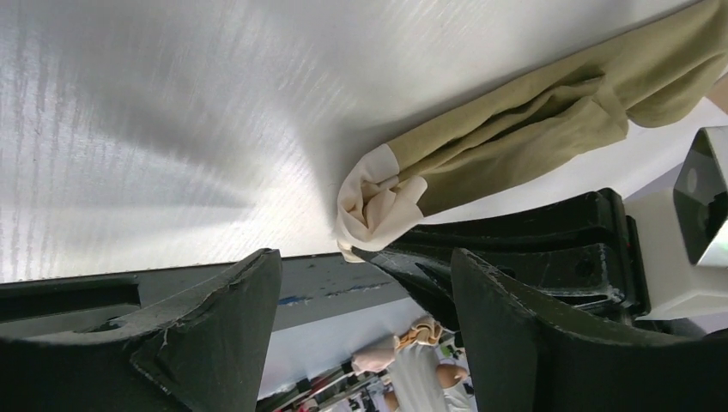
how far forward must the claw go to be level with the khaki fabric seen at (x=577, y=113) 2.7 inches
The khaki fabric seen at (x=577, y=113), left or right of the fingertips, and how much? Right: 4.0 inches
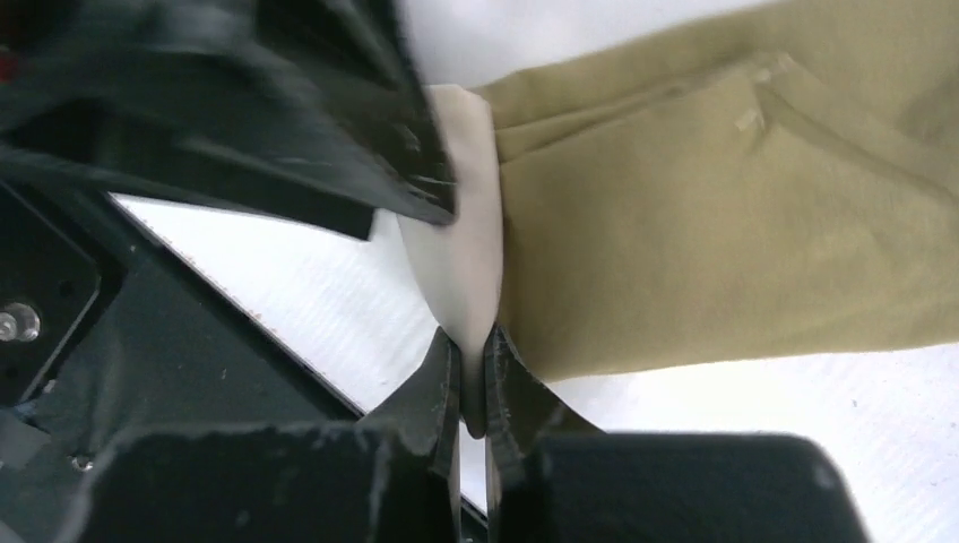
how far forward must the claw go to be level with the khaki fabric seen at (x=731, y=157) 1.5 inches
The khaki fabric seen at (x=731, y=157), left or right of the fingertips, and how much? Right: 3.0 inches
